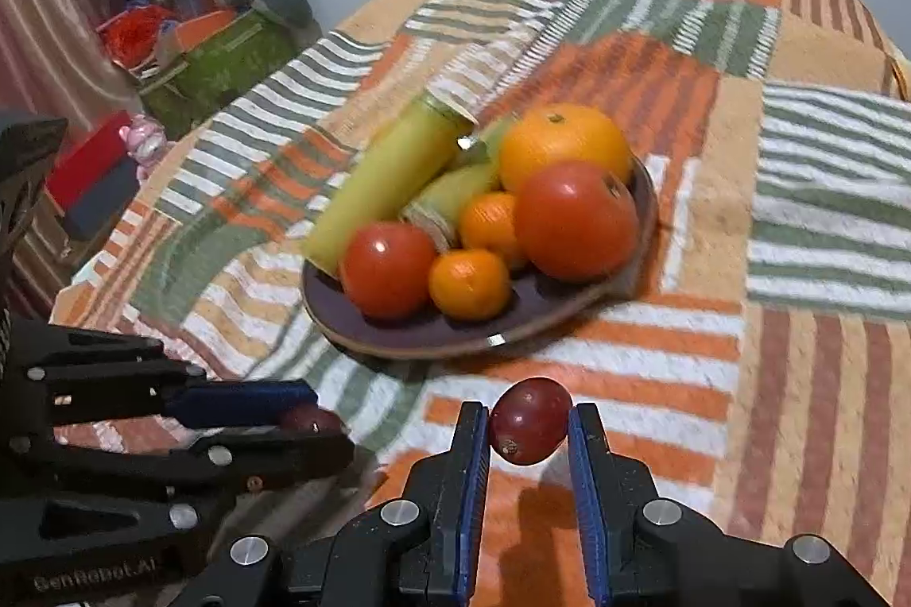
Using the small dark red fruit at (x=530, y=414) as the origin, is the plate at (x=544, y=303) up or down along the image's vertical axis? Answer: up
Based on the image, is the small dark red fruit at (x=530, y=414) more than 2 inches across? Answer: no
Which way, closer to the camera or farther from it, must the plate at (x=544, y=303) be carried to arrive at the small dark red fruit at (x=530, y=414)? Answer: closer
